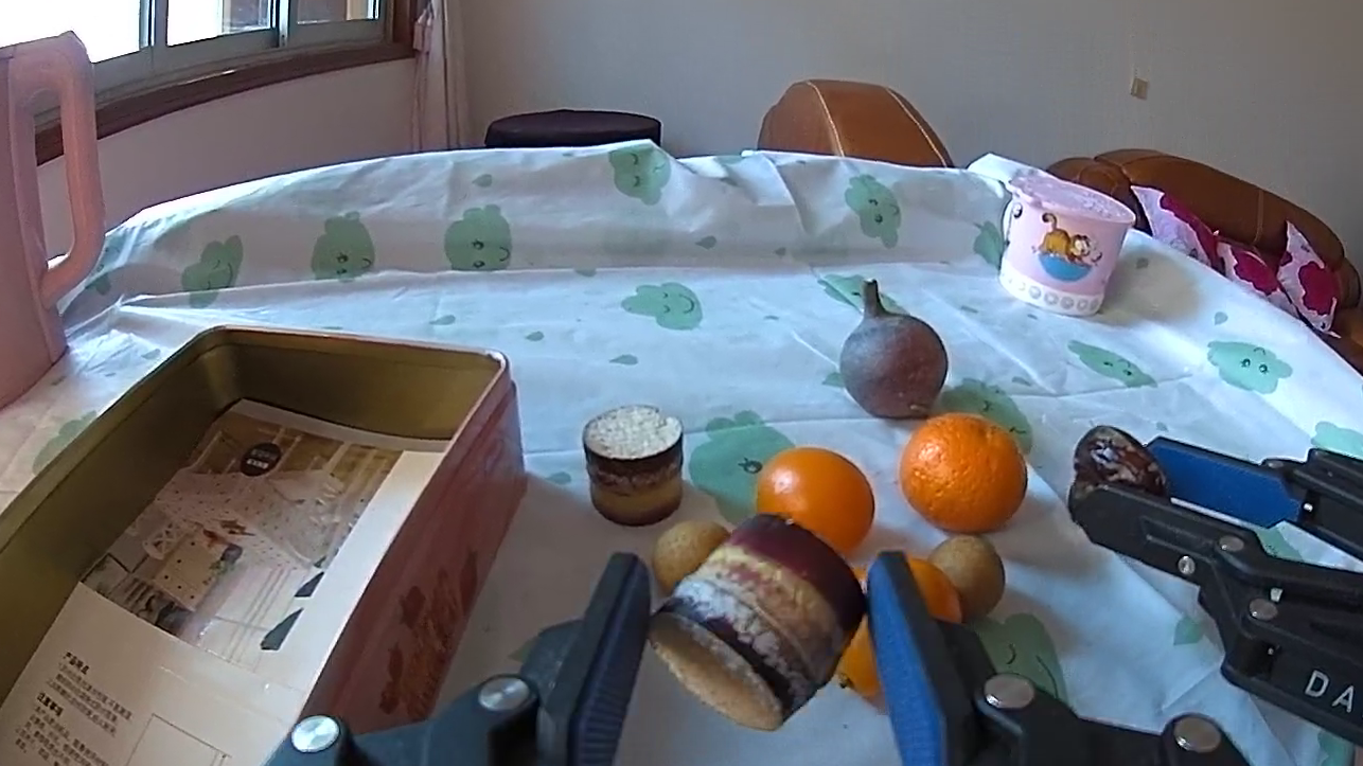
<question>Going by the picture, should the cartoon mug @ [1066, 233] be shifted left or right to make it less off-centre?</question>
<answer>Left.</answer>
<question>To find the cartoon mug in a copy of this photo rotated 180 degrees, should you look on the left or right?</question>
<answer>Left.</answer>
<question>With +z pointing forward from the camera, does the cartoon mug have the lesser z coordinate compared with the brown pear-shaped fruit @ [895, 357]?</question>
<answer>No.</answer>
<question>If y grows downward from the top of the photo, does the brown pear-shaped fruit @ [895, 357] have a smaller y than the cartoon mug?</question>
<answer>No.</answer>
